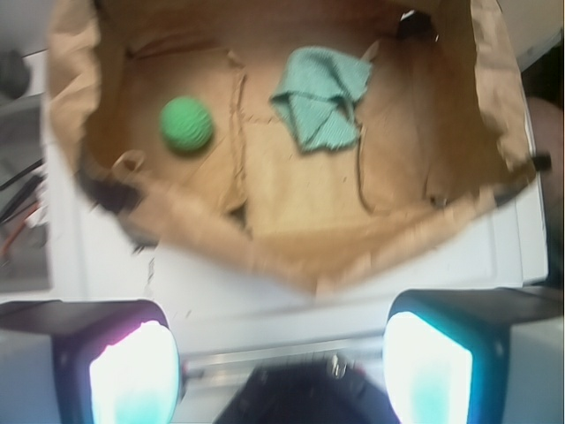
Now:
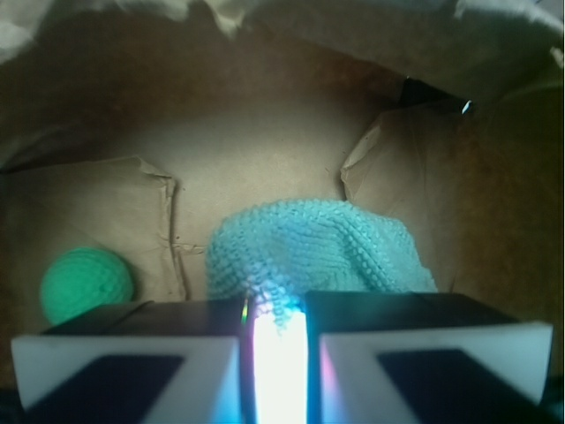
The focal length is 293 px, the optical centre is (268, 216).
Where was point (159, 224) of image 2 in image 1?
[231, 99]
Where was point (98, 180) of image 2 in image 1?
[196, 69]
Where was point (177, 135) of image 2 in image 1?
[248, 45]
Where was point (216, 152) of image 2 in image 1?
[272, 59]
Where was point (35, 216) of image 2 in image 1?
[153, 88]
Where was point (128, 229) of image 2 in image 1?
[211, 100]
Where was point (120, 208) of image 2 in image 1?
[208, 86]
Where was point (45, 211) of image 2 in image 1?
[160, 85]
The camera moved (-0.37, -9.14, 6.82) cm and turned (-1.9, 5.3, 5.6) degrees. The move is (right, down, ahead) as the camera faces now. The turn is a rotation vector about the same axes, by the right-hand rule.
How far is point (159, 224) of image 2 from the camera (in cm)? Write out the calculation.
In image 1: (231, 99)
Lens distortion: small
Without the rotation = (231, 99) rotated by (1.9, -5.3, -5.6) degrees = (190, 91)
Disparity in y = 91 - 224 = -133 px
Pixels from centre = 91 - 216 = -125 px
Depth = (focal length · move down - pixels from centre · move ahead) / disparity = (293 · (-9.14) - (-125) · 6.82) / (-133) = (-2678.02 - (-852.5)) / (-133) = -1825.52 / (-133) = 13.7 cm
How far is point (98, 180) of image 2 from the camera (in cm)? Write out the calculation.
In image 1: (196, 69)
Lens distortion: small
Without the rotation = (196, 69) rotated by (1.9, -5.3, -5.6) degrees = (150, 61)
Disparity in y = 61 - 180 = -119 px
Pixels from centre = 61 - 216 = -155 px
Depth = (focal length · move down - pixels from centre · move ahead) / disparity = (293 · (-9.14) - (-155) · 6.82) / (-119) = (-2678.02 - (-1057.1)) / (-119) = -1620.92 / (-119) = 13.6 cm
